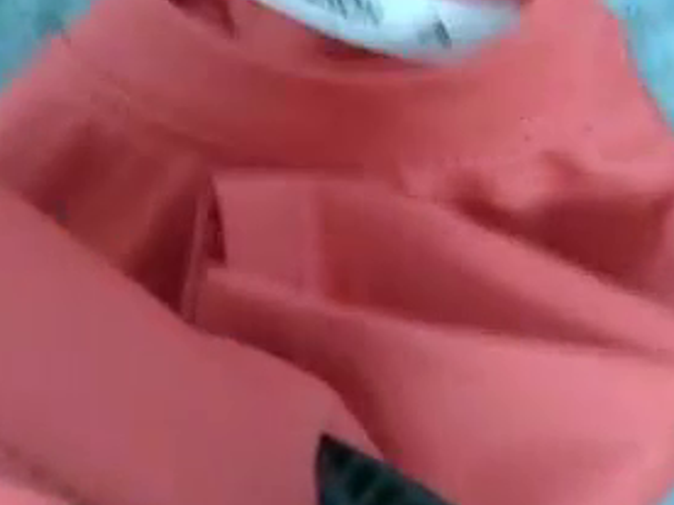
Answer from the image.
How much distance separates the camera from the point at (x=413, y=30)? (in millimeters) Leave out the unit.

176

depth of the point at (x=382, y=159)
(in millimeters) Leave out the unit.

181

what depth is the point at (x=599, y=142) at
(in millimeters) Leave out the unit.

182

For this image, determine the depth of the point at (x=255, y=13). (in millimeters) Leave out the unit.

181

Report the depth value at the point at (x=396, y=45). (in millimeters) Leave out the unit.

178

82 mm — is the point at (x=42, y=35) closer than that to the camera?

no

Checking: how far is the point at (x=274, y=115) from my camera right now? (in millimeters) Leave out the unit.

179

